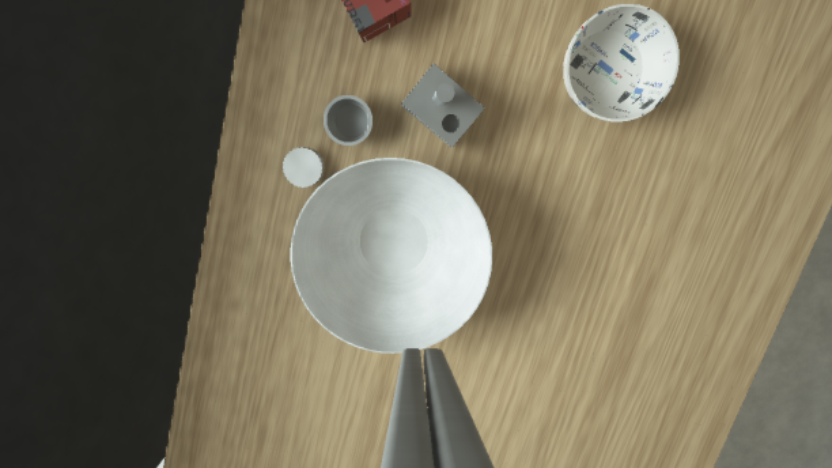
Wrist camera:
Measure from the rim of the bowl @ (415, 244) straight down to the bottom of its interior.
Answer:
Roughly 8.2 cm
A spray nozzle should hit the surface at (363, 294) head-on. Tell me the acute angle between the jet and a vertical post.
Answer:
Roughly 40°
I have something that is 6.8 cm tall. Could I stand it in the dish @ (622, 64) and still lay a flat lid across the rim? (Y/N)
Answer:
N
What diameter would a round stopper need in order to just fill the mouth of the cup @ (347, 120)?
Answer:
Roughly 4.6 cm
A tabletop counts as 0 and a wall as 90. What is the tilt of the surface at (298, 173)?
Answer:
Roughly 0°
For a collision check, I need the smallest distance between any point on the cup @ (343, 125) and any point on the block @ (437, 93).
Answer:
Roughly 3.3 cm
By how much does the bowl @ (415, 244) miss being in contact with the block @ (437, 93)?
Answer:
Roughly 3.1 cm
